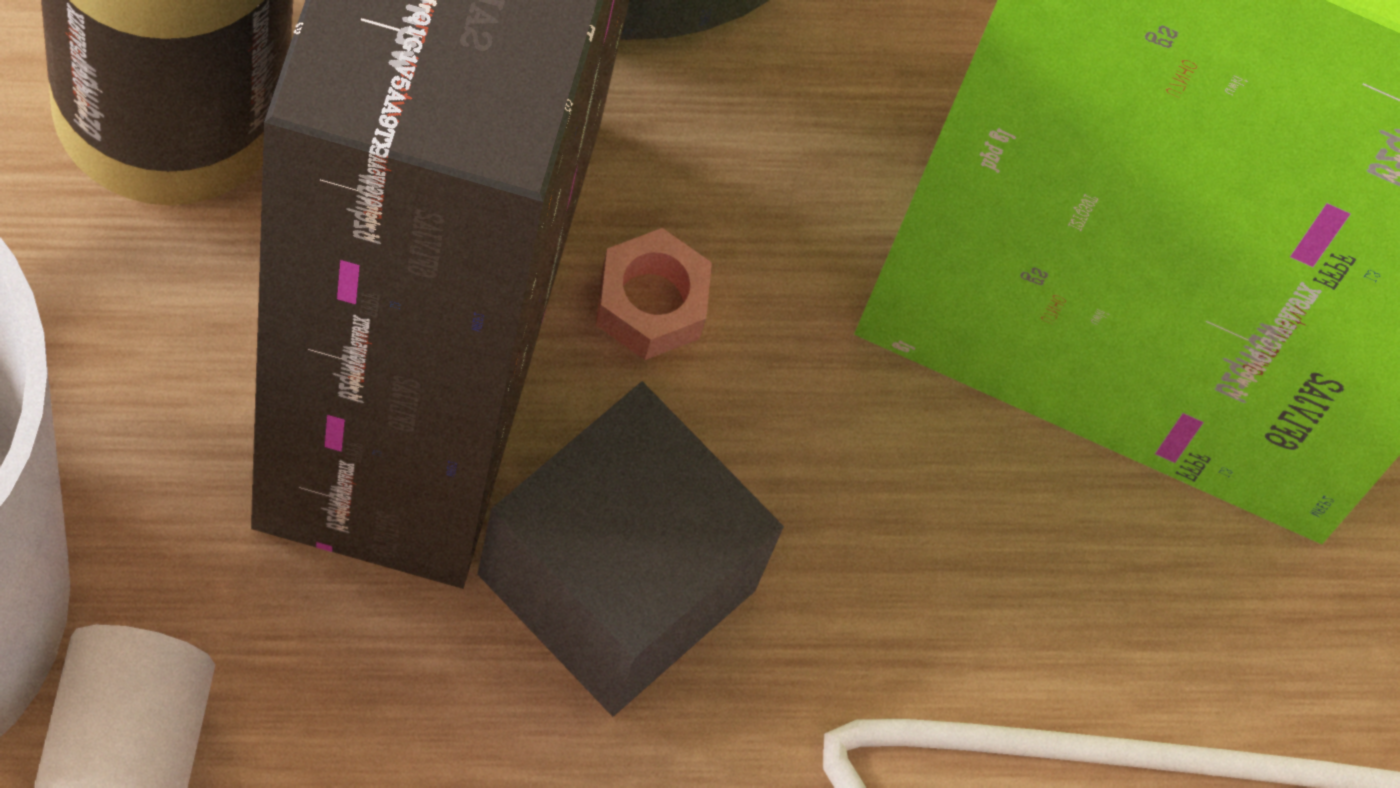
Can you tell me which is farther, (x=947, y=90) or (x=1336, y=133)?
(x=947, y=90)

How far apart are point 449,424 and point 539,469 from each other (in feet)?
0.153

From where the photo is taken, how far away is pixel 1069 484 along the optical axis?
677 mm

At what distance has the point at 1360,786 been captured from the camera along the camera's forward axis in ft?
2.160

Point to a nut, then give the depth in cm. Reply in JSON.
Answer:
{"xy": [665, 264], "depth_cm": 67.6}

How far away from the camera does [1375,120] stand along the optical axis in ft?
1.782

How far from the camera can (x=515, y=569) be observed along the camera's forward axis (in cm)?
63.6

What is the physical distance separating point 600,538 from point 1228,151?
12.9cm

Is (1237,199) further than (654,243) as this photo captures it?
No

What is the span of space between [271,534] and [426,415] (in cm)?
8.1

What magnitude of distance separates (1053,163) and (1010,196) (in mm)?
17

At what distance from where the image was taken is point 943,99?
70.2cm

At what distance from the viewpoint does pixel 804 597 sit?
66.3cm

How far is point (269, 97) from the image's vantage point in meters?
0.656

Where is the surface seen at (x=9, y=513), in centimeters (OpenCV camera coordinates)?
(-10.3, 1.8, 55.1)

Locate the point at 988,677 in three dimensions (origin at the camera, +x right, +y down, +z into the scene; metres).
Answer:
(0.052, 0.051, 0.661)

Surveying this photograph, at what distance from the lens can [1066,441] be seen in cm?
68.0

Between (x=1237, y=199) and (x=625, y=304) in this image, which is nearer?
(x=1237, y=199)
